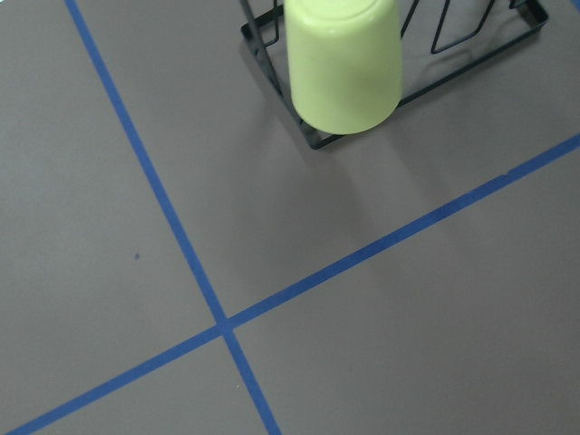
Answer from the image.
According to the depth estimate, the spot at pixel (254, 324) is 0.357 m from the camera.
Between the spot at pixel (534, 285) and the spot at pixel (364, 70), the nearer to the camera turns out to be the spot at pixel (364, 70).
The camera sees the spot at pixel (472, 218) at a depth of 0.348 m.
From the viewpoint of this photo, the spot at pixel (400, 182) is 0.359 m away.
